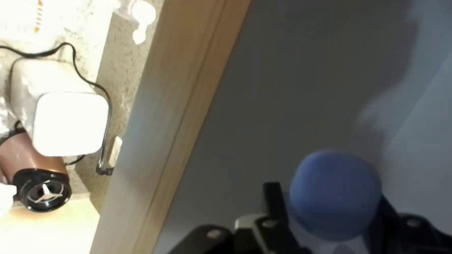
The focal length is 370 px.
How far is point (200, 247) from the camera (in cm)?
11.2
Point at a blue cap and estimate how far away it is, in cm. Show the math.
Pixel: (335, 191)
Endpoints: (292, 180), (375, 210)
Apparent size = √((375 - 292)² + (210 - 180)²) = 88 px
Physical size ≈ 3.6 cm
Distance from the camera = focal length × physical size / apparent size = 370 × 3.6 / 88 = 15.1 cm
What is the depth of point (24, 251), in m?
0.716
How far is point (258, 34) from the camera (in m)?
0.189
